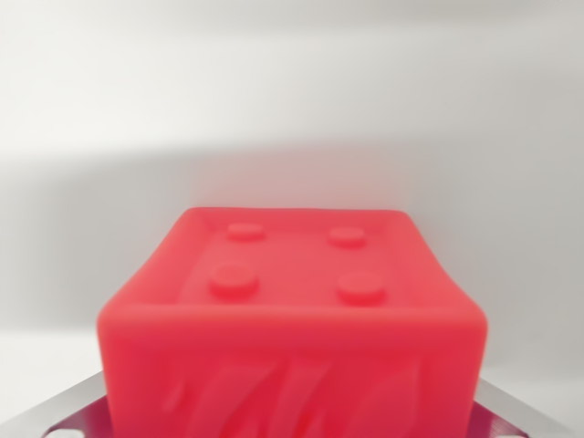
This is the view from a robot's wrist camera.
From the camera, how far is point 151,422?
71 mm
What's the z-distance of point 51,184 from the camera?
112 mm
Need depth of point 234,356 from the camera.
67 mm
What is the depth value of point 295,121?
107 mm
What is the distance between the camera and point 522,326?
121 mm
